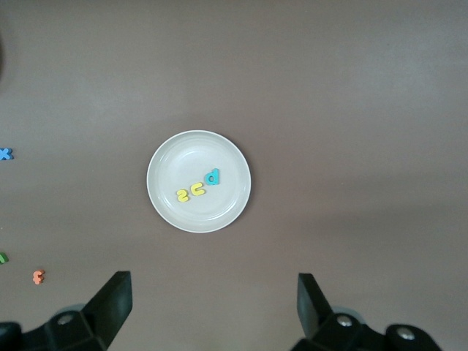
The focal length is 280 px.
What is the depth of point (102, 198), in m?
0.58
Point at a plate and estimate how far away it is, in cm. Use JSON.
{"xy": [199, 173], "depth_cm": 55.5}
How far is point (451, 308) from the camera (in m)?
0.59
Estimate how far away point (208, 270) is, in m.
0.59
